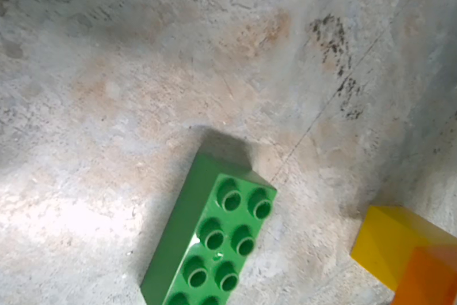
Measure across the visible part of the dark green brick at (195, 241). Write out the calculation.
Real size: about 3.6 cm
Endpoints: (165, 228), (245, 263)
Apparent size = sqrt((245 - 165)^2 + (263 - 228)^2) = 87 px
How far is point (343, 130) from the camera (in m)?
0.192
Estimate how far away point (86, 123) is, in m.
0.139
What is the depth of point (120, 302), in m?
0.169
